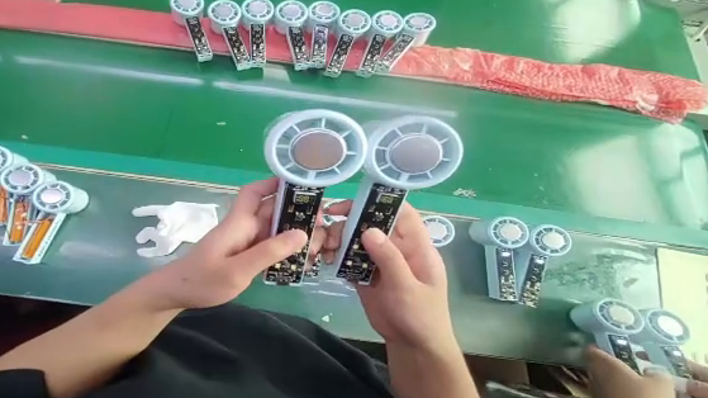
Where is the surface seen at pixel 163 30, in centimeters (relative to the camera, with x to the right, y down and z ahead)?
(-34.0, -40.3, 63.4)

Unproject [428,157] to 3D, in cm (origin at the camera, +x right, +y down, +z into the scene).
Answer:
(4.1, -3.3, 25.3)

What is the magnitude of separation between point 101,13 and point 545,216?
942 mm

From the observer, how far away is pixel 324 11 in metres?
0.696

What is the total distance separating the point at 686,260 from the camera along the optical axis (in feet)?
2.618

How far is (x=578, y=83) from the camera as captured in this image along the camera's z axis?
0.865 metres

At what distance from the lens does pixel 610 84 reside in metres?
0.882

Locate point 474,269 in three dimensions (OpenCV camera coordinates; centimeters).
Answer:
(16.8, 13.7, 66.8)

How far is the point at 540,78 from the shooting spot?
0.843 metres

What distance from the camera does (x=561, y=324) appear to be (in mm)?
700

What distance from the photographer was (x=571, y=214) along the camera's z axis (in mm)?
824

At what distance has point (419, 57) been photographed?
77.5cm

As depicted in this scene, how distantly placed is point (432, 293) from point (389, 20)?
669 millimetres

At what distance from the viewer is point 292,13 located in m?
0.669
